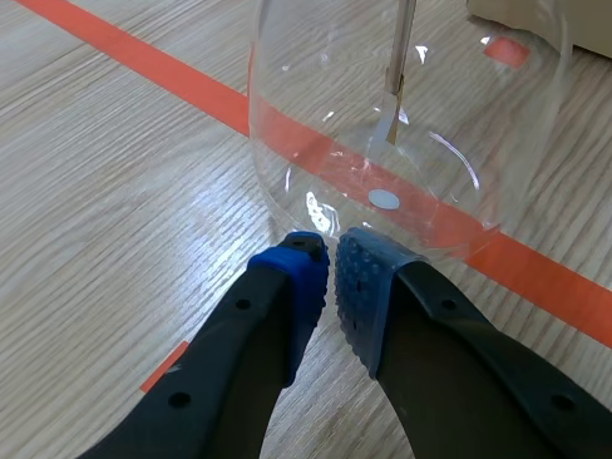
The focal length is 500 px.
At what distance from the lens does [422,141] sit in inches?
8.08

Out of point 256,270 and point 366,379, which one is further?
point 366,379

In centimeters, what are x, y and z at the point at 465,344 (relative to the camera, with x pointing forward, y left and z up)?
(8.0, -2.6, -1.9)

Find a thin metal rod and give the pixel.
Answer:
(405,35)

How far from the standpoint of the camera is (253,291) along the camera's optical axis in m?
0.10

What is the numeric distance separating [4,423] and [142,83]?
0.17m

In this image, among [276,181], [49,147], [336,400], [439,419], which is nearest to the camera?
[439,419]

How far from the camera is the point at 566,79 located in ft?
0.76

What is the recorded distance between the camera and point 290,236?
124mm

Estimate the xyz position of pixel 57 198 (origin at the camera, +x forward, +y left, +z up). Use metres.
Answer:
(0.199, 0.102, 0.013)

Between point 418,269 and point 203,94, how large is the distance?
0.551 feet

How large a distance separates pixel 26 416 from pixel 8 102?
6.50 inches

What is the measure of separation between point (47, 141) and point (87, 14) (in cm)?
11.1

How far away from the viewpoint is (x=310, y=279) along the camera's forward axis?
0.368 ft

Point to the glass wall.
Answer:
[290, 72]

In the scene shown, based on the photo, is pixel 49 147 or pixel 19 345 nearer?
pixel 19 345

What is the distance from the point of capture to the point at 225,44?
261mm

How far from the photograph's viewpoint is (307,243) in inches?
4.70

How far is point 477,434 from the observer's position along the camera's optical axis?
7.7 cm
